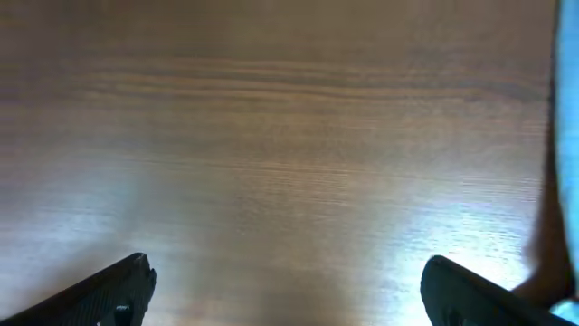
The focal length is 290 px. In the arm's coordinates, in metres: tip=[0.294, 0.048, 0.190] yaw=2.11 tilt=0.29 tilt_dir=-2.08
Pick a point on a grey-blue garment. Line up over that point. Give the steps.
Grey-blue garment: pixel (569, 136)
Going straight down, the gripper lands at: (318, 162)
Offset right in the picture: about 0.206 m
Offset up in the picture: about 0.031 m
Picture right, in the arm's axes = (cos(yaw), sin(yaw)) = (cos(2.11), sin(2.11)) = (-0.513, 0.858)
Picture up, in the arm's axes = (-sin(yaw), cos(yaw)) = (-0.858, -0.513)
Move = offset right * picture right + offset up * picture up = 0.206 * (-0.513, 0.858) + 0.031 * (-0.858, -0.513) = (-0.132, 0.161) m
Goal = tip + move = (0.294, 0.048) + (-0.132, 0.161) = (0.162, 0.209) m
Distance to move = sqrt((-0.132)^2 + 0.161^2) = 0.208 m
Lined up before moving (within 0.02 m)? 0.208 >= 0.02, so no
